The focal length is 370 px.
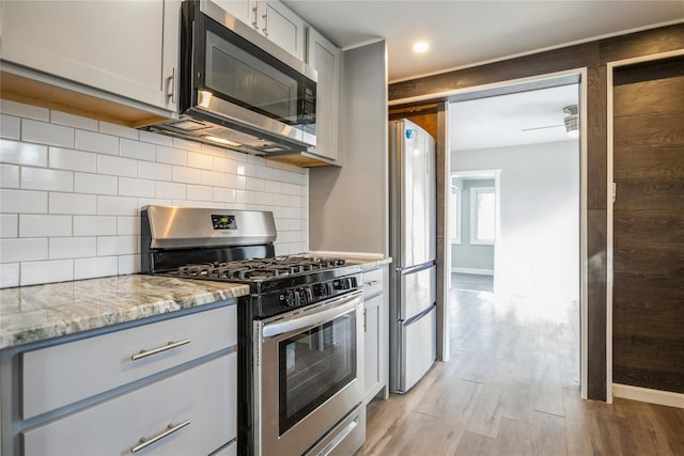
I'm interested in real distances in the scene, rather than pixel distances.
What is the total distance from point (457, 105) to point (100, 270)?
359cm

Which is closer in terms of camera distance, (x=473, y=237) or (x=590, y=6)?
(x=590, y=6)

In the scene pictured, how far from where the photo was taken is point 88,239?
1435mm

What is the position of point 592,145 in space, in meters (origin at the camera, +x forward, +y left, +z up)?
(2.43, -1.63, 0.53)

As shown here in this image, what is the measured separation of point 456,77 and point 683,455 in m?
2.64

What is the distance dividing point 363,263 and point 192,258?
0.87 m

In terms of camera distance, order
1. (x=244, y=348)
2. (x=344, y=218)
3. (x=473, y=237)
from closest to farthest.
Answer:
1. (x=244, y=348)
2. (x=344, y=218)
3. (x=473, y=237)

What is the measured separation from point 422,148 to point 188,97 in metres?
1.77

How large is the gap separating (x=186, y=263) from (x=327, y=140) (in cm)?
115

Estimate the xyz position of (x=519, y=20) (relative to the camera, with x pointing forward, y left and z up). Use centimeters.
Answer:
(223, -106, 124)

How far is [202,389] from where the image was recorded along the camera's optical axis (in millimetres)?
1132

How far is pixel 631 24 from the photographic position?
2.27 meters

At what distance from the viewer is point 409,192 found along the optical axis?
8.36 feet

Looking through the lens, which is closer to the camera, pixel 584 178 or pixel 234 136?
pixel 234 136

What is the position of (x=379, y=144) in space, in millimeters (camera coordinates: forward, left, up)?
(2416, -245, 538)

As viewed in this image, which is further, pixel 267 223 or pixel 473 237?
pixel 473 237

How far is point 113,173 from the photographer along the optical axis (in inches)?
59.9

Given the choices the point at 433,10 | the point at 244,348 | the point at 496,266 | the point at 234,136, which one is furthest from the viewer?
the point at 496,266

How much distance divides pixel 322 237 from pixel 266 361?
140 centimetres

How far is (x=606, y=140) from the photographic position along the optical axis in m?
2.40

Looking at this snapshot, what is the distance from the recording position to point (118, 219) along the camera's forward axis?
1535 mm

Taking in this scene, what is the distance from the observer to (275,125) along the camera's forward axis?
180 centimetres

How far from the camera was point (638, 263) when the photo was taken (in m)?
2.42
